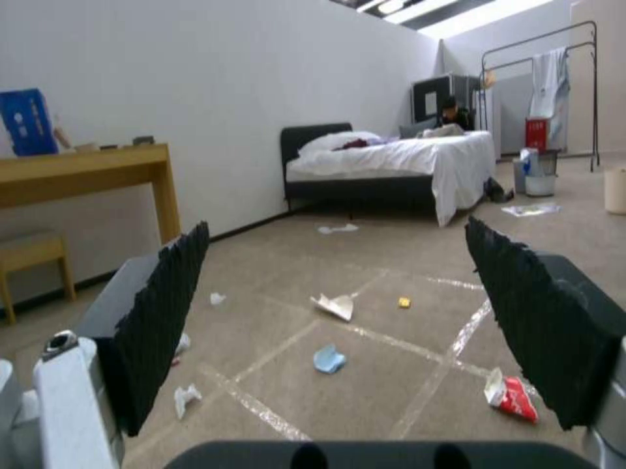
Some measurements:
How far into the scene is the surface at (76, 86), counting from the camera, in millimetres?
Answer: around 2417 millimetres
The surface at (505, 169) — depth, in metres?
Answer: around 4.381 metres
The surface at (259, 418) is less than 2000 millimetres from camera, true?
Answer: yes
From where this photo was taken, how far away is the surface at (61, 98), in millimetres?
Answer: around 2355 millimetres
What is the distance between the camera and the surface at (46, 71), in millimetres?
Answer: around 2294 millimetres
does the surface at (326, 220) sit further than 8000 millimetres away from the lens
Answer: no
